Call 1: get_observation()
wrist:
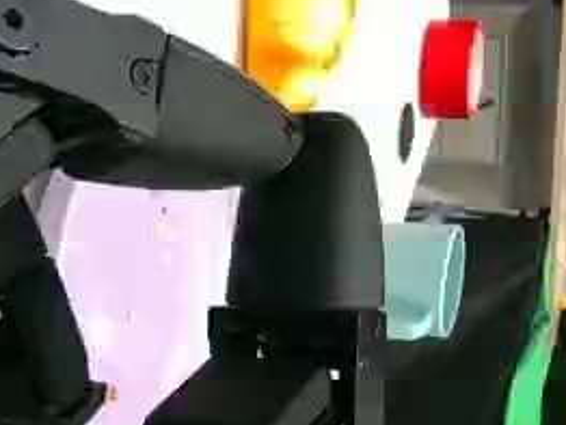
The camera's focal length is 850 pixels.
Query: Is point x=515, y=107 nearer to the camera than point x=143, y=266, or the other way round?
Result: The nearer one is point x=143, y=266.
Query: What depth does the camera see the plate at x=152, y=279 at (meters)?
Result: Depth: 0.38 m.
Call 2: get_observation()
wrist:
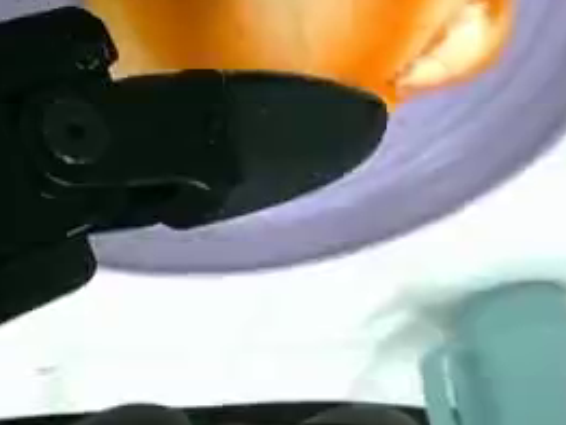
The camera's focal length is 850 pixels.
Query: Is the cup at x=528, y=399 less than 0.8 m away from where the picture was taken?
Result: Yep.
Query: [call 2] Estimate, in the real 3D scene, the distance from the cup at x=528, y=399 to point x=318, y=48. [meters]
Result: About 0.26 m apart.
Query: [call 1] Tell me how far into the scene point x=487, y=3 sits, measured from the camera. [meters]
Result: I'd say 2.18 m.
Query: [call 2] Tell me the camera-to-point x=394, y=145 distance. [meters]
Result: Roughly 0.28 m.
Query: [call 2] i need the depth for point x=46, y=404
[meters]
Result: Approximately 0.46 m.
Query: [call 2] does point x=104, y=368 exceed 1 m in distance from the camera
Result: Nope.
